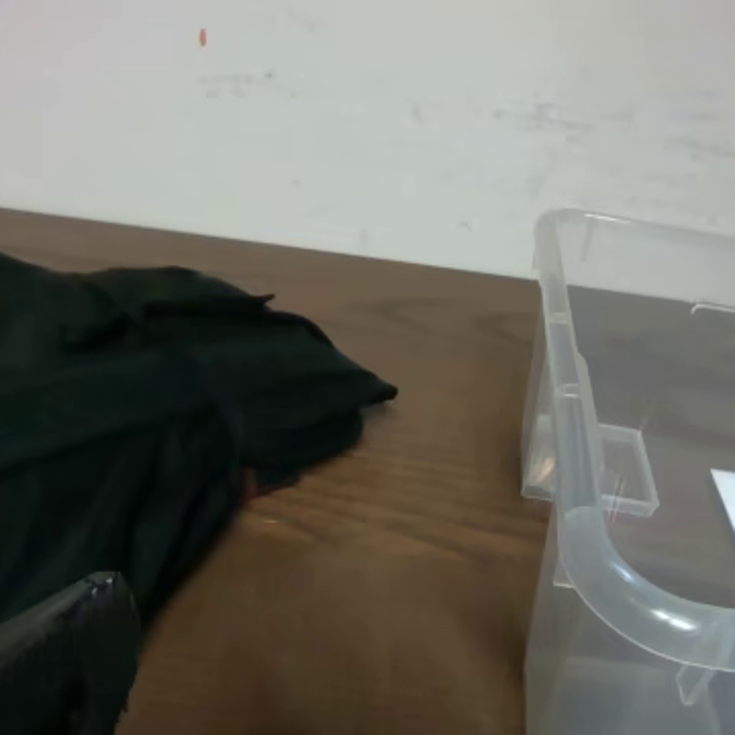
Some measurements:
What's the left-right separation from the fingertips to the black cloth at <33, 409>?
Approximately 0.162 meters to the left.
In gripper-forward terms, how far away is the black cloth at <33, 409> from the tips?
Around 0.159 meters to go.
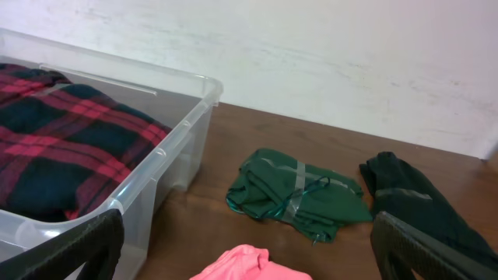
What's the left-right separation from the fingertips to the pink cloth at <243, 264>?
Approximately 0.004 meters to the left.
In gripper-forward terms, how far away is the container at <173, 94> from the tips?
Around 0.279 meters to go.
